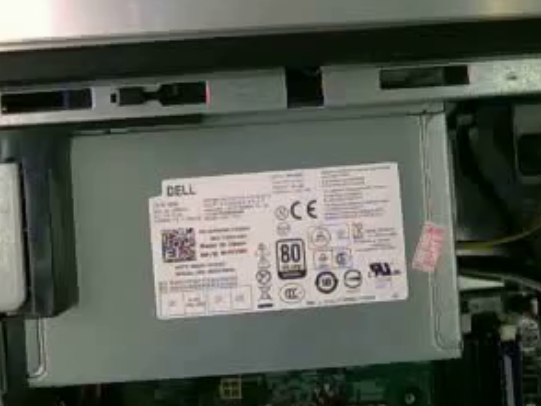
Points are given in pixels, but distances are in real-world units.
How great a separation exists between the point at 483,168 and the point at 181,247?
208mm

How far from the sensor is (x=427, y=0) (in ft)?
1.244

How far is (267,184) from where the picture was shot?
223mm

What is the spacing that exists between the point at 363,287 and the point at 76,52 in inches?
4.37

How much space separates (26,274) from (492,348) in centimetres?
24.4

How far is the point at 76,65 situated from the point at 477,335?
0.815 feet

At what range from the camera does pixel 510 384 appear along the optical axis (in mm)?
362

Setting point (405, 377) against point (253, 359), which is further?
point (405, 377)

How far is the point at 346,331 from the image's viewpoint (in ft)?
0.743

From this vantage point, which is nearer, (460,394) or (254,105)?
(254,105)

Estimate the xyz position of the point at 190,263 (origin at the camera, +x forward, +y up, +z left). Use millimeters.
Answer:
(223, -18, 24)

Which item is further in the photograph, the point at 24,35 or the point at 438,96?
the point at 24,35

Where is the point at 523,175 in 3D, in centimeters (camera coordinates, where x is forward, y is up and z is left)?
(22.9, 0.9, -7.9)

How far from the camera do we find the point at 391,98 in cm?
21.5

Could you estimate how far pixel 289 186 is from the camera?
0.223 meters

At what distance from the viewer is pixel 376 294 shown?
22.6 cm

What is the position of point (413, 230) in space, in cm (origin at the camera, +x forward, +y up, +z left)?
(22.6, -0.8, -4.4)

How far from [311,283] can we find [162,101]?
0.071 meters

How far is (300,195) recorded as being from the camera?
0.734ft

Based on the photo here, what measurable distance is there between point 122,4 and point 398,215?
0.217 m

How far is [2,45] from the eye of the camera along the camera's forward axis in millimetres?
373
